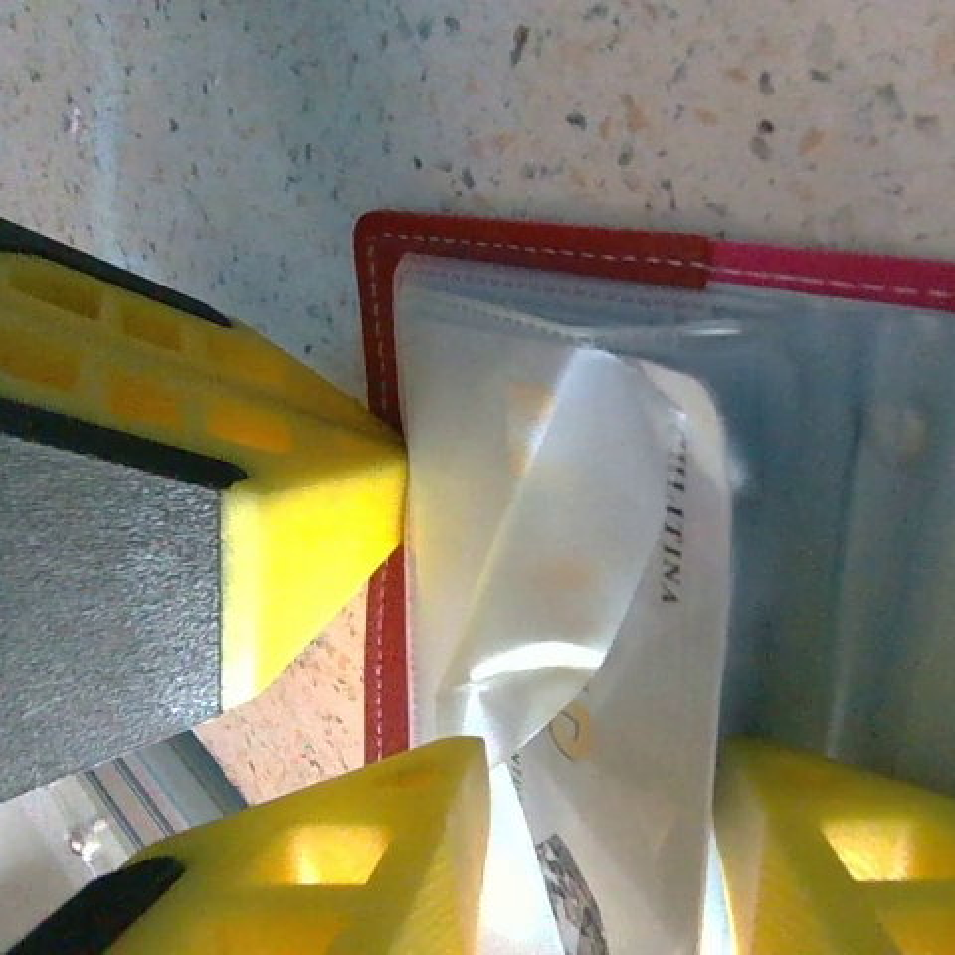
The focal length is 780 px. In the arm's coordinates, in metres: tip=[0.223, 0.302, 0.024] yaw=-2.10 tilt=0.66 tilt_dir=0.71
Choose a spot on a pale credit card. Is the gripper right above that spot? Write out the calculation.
Pale credit card: at (589, 560)
Spot straight below the gripper: (619, 761)
Gap right in the picture ≈ -0.004 m
Gap up in the picture ≈ 0.025 m
Picture right, in the arm's axes = (cos(yaw), sin(yaw)) = (cos(-2.10), sin(-2.10)) = (-0.505, -0.863)
Picture up, in the arm's axes = (-sin(yaw), cos(yaw)) = (0.863, -0.505)
Move = gap right * picture right + gap up * picture up = -0.004 * (-0.505, -0.863) + 0.025 * (0.863, -0.505) = (0.024, -0.009) m
New position = tip + move = (0.223, 0.302) + (0.024, -0.009) = (0.247, 0.293) m
Length of the move = sqrt(0.024^2 + (-0.009)^2) = 0.026 m
Lined up (within 0.02 m)? 0.026 >= 0.02, so no
